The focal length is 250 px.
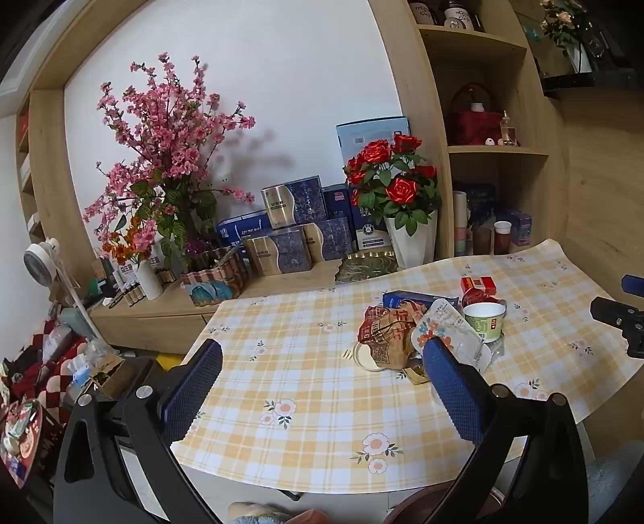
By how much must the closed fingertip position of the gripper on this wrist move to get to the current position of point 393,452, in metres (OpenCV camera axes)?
(0.105, 0.230, 0.142)

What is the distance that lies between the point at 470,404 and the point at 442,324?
339 mm

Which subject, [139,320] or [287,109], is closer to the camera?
[287,109]

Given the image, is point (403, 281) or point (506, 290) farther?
point (403, 281)

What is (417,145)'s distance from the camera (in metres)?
0.59

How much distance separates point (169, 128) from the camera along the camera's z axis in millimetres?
789

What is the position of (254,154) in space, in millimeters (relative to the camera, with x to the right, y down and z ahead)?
(-279, -486, 957)

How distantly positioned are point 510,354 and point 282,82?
1.16m

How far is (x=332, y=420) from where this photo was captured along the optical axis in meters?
0.35

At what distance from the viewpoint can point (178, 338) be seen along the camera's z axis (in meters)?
0.95

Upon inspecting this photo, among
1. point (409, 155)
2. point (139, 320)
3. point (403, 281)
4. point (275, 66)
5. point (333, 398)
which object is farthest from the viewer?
point (139, 320)

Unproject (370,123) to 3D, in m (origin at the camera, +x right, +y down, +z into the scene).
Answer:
(0.182, -0.523, 0.778)

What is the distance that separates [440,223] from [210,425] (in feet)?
2.63

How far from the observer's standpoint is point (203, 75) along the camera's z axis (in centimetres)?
78.9

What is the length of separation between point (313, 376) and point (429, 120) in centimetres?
71.9

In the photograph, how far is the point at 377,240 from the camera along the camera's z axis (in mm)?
964

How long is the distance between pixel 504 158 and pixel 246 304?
1.15 m

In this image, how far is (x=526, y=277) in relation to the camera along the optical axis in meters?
0.53

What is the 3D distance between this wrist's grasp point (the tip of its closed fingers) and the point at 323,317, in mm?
490

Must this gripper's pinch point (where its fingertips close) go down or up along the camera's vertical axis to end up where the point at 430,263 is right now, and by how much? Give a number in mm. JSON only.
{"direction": "up", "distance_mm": 48}

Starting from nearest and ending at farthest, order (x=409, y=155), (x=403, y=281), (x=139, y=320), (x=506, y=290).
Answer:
1. (x=506, y=290)
2. (x=409, y=155)
3. (x=403, y=281)
4. (x=139, y=320)

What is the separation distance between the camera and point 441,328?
36.0 cm

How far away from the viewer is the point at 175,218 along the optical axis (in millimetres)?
942

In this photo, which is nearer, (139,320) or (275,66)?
(275,66)

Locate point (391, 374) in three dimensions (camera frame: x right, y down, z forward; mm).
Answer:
(128, 193, 408)

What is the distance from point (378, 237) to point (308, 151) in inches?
17.84

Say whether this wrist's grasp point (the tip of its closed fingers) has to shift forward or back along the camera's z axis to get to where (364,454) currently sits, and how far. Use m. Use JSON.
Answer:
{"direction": "forward", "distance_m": 0.152}
